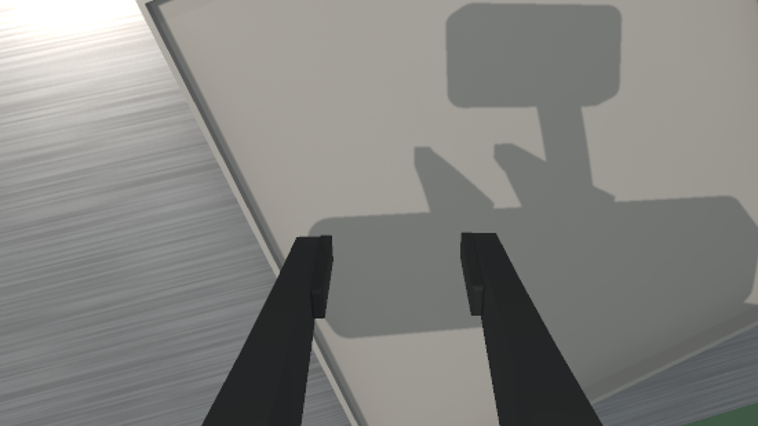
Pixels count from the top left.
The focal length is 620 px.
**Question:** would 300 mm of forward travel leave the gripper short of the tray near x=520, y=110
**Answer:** No.

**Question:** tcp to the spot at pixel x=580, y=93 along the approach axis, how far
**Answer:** Roughly 130 mm.

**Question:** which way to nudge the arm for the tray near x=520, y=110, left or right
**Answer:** Going by the photo, right.

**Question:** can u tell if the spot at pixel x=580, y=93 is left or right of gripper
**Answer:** Right, no doubt.

